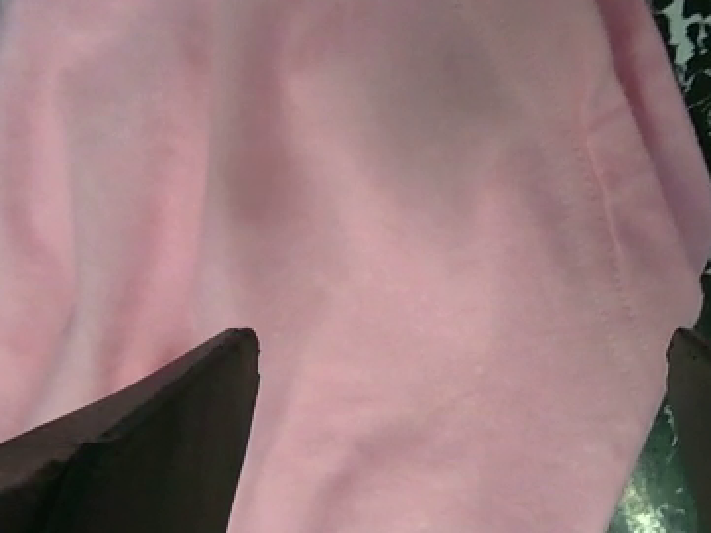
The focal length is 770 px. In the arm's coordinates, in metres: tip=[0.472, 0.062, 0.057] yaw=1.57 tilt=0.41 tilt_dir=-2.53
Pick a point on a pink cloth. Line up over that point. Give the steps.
Pink cloth: at (323, 85)
Spot straight below the gripper: (497, 258)
Gap right in the picture ≈ -0.036 m
Gap up in the picture ≈ 0.041 m
Picture right, in the arm's axes = (cos(yaw), sin(yaw)) = (cos(1.57), sin(1.57)) = (0.001, 1.000)
Picture up, in the arm's axes = (-sin(yaw), cos(yaw)) = (-1.000, 0.001)
Move = gap right × picture right + gap up × picture up = -0.036 × (0.001, 1.000) + 0.041 × (-1.000, 0.001) = (-0.041, -0.036) m
Goal = tip + move = (0.472, 0.062) + (-0.041, -0.036) = (0.431, 0.026) m
Length of the move = √((-0.041)² + (-0.036)²) = 0.055 m
Already lined up (within 0.02 m)? 0.055 ≥ 0.02, so no
